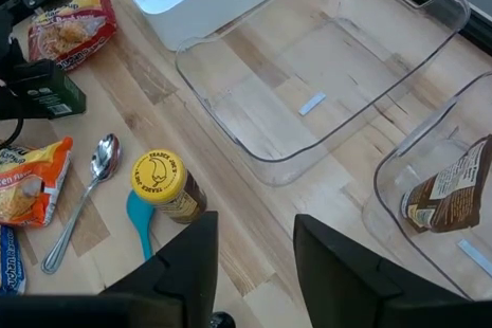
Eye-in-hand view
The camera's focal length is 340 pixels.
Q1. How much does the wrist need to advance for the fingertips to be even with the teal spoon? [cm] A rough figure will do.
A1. 26 centimetres

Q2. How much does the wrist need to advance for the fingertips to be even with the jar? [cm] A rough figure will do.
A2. 18 centimetres

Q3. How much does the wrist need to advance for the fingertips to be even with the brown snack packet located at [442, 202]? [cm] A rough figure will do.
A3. 17 centimetres

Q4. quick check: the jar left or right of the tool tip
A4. left

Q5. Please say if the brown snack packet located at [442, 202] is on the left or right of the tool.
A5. right

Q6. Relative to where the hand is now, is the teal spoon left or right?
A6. left

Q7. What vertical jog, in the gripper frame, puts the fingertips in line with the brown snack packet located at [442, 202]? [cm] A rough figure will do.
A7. 7 centimetres down

